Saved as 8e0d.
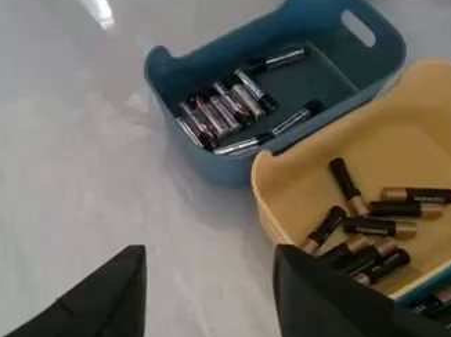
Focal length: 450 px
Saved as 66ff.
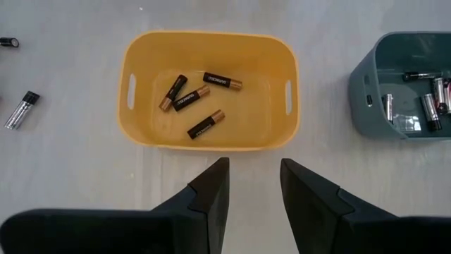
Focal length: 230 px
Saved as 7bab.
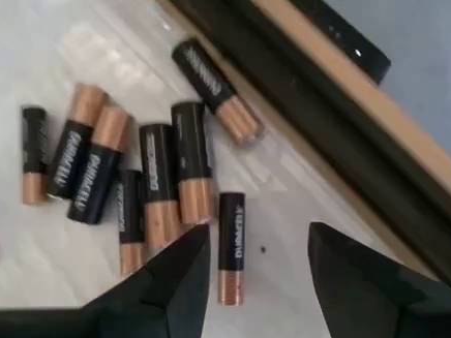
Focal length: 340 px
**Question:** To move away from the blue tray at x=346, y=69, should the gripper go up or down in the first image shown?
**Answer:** down

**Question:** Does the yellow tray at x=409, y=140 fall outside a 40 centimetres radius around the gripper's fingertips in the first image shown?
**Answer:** No.

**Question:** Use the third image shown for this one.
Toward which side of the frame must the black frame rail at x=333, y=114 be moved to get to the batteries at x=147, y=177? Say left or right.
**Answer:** left

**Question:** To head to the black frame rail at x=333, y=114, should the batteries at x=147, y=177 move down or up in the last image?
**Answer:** up

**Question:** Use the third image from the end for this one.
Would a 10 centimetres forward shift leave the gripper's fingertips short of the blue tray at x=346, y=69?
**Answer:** Yes.

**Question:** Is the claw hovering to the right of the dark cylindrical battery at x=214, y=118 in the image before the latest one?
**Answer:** Yes.

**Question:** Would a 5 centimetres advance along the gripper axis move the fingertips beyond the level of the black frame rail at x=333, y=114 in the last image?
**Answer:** Yes.

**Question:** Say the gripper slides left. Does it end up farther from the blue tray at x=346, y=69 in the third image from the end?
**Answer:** Yes.

